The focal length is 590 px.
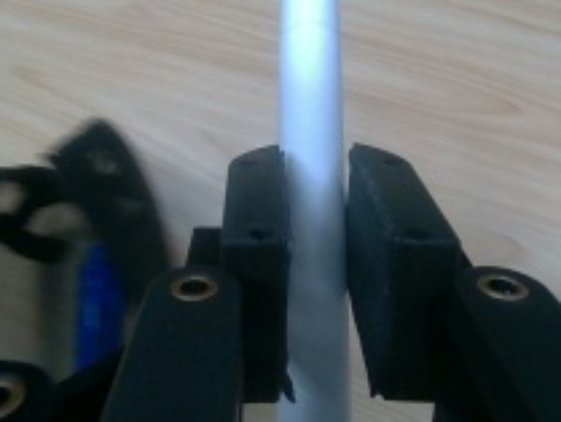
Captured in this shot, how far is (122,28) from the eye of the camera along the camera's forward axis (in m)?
0.302

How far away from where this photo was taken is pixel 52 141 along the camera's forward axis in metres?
0.272

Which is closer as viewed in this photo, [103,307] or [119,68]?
[103,307]

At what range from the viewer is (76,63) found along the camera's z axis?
29.4 cm

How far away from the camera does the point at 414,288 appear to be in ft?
0.256

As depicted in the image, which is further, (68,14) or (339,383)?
(68,14)

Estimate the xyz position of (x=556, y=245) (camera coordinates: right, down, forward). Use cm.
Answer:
(10.1, 1.2, 21.9)

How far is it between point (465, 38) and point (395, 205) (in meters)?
0.212

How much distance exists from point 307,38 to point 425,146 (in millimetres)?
135

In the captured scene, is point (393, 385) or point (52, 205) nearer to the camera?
point (393, 385)

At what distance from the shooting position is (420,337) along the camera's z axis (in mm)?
80

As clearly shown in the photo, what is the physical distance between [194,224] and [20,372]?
17.9cm

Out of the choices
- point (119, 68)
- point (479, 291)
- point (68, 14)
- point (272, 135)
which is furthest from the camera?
point (68, 14)

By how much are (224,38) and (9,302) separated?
0.158 meters

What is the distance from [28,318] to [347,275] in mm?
173

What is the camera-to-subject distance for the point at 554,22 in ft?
0.880

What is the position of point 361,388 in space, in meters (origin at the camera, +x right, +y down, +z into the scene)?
(0.027, 0.060, 0.204)

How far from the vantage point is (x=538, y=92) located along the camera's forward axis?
0.251m

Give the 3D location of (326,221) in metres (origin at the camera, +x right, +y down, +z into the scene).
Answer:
(0.008, 0.002, 0.102)

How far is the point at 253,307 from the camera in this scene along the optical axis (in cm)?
8.0

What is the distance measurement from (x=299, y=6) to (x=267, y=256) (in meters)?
0.074

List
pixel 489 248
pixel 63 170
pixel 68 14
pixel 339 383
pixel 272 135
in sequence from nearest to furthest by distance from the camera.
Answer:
pixel 339 383
pixel 63 170
pixel 489 248
pixel 272 135
pixel 68 14

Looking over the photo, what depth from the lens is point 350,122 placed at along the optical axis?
0.256 meters
